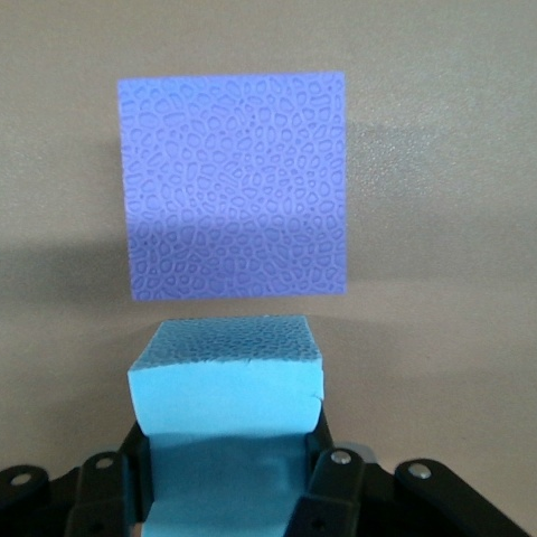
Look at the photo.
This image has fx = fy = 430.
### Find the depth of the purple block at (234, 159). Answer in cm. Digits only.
11.3

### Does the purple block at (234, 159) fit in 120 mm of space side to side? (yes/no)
yes

